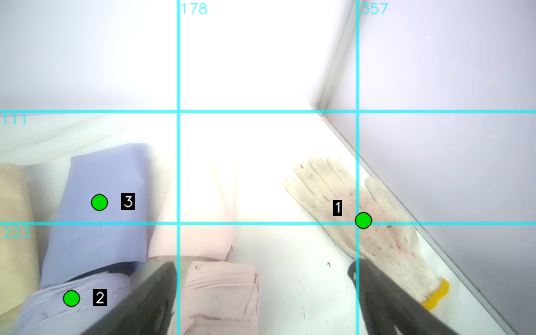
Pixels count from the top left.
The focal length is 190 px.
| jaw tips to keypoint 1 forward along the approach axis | 142 millimeters |
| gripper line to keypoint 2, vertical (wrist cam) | down by 47 millimeters |
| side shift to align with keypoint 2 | left by 134 millimeters |
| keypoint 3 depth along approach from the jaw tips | 95 millimeters |
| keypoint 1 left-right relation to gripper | right |
